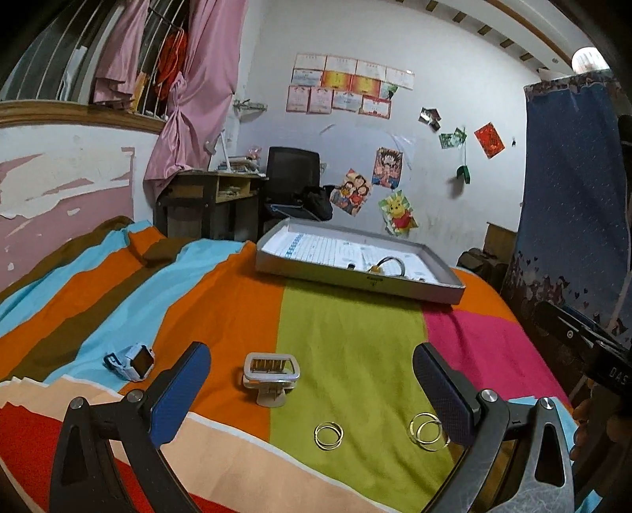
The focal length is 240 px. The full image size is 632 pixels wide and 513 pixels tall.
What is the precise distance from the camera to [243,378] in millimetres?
253

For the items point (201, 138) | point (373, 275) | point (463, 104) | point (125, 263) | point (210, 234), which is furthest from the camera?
point (463, 104)

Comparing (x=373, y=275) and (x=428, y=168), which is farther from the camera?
(x=428, y=168)

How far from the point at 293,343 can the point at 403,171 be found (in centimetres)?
218.0

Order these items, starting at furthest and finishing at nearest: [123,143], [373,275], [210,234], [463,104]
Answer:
[463,104] > [210,234] > [123,143] > [373,275]

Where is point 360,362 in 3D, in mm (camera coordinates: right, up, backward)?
(63, -116, -302)

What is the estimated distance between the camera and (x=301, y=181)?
190.2cm

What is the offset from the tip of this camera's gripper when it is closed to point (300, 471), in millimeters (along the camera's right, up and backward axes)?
(-11, -155, -46)

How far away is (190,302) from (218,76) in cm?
163.6

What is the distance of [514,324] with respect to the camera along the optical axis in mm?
367

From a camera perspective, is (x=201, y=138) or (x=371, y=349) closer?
(x=371, y=349)

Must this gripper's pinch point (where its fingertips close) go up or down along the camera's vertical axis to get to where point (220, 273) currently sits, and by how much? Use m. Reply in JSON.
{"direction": "up", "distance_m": 0.037}

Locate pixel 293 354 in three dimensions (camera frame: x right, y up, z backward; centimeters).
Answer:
(-2.4, -10.1, -29.8)

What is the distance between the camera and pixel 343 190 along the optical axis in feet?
6.96

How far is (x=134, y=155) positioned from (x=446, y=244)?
8.559 ft

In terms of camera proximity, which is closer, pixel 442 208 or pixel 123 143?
pixel 123 143

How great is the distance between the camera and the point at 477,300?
1.371 ft

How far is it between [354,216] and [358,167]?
1.512 ft

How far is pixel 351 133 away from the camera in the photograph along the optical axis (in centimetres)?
192.5

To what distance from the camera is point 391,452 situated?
0.683ft

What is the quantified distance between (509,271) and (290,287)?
4.298 feet

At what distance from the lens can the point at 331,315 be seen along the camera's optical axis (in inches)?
13.28

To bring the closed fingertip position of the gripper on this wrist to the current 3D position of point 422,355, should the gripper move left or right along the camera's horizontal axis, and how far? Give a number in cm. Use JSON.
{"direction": "right", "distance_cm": 5.0}

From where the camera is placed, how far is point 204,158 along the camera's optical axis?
1431mm

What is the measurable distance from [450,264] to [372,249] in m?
2.15

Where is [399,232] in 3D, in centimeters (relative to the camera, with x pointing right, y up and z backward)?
(83.8, 40.9, -221.1)

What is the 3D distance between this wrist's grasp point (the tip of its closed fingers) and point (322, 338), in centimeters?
19.4
